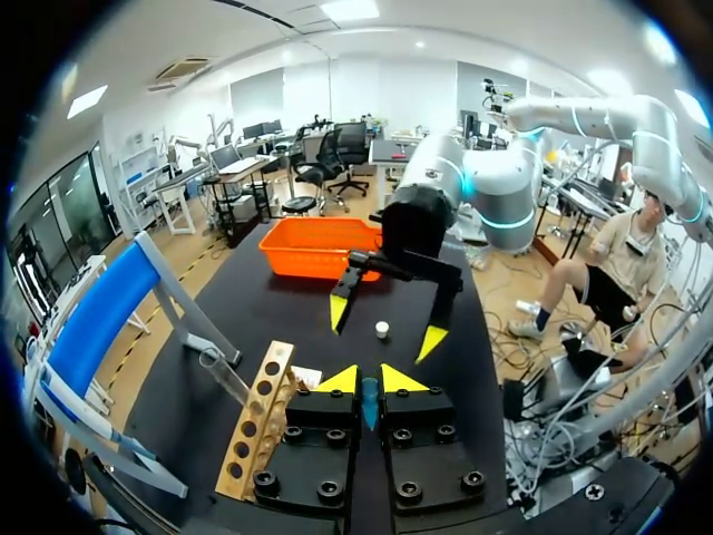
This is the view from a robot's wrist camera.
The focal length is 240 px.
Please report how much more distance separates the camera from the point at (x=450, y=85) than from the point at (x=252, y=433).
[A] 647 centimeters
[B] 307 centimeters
B
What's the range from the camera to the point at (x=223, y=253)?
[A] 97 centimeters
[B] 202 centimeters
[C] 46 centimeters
B
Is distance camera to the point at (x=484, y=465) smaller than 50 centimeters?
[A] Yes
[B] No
A
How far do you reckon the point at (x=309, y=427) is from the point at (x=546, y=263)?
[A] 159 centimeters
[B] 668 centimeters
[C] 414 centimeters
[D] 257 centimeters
D
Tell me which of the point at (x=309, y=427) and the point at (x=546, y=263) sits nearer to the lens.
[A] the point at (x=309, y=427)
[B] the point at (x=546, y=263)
A
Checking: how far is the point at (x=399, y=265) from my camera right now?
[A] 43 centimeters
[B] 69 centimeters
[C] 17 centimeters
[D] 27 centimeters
D
